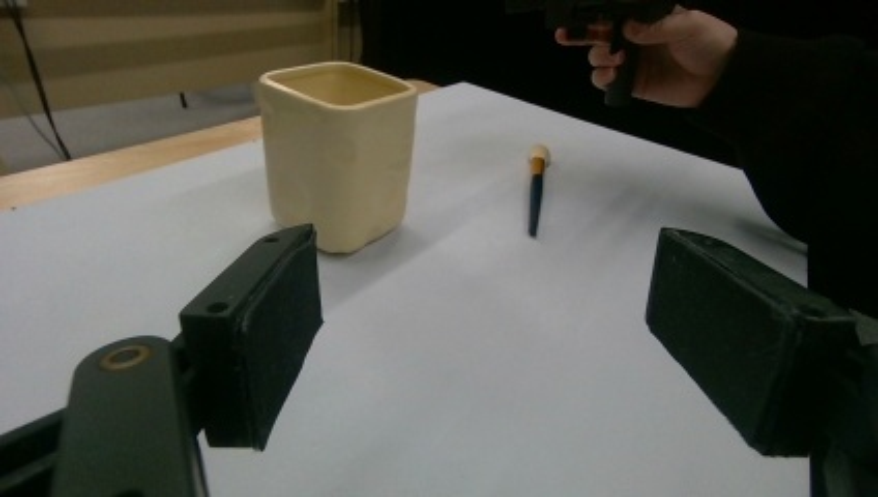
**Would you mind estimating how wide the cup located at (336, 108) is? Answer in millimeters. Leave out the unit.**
98

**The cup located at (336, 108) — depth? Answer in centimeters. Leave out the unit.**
25.8

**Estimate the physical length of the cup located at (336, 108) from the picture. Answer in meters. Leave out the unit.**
0.140

